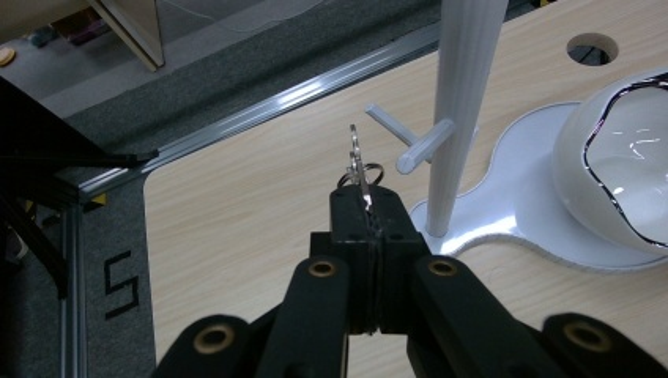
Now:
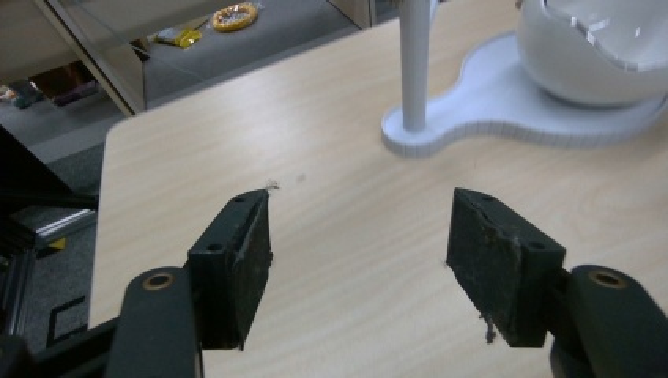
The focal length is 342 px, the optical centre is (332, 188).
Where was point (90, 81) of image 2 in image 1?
[103, 17]
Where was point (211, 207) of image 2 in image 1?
[248, 293]
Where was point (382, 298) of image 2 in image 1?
out of view
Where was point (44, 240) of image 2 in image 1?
[87, 195]
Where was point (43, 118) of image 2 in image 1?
[63, 61]
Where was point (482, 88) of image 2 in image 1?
[510, 187]
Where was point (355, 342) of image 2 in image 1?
out of view
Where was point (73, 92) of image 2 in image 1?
[87, 30]
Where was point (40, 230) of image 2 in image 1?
[81, 185]
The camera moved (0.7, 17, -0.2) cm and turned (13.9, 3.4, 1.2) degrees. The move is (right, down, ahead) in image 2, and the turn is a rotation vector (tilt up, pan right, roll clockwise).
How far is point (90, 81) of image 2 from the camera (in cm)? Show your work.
In image 1: (103, 17)
Lens distortion: small
Corrected for the turn = (103, 17) rotated by (-13.9, -3.4, -1.2) degrees = (91, 111)
Disparity in y = 111 − 81 = 30 px
Pixels from centre = 111 − 188 = -77 px
Depth = (focal length × move down − pixels from centre × move ahead) / disparity = (342 × 17 − (-77) × (-0.2)) / 30 = (5814 − 15.4) / 30 = 5798.6 / 30 = 193.3 cm
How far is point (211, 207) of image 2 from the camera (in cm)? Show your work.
In image 1: (248, 293)
Lens distortion: small
Corrected for the turn = (248, 293) rotated by (-13.9, -3.4, -1.2) degrees = (218, 399)
Disparity in y = 399 − 207 = 192 px
Pixels from centre = 399 − 188 = 211 px
Depth = (focal length × move down − pixels from centre × move ahead) / disparity = (342 × 17 − 211 × (-0.2)) / 192 = (5814 − (-42.2)) / 192 = 5856.2 / 192 = 30.5 cm
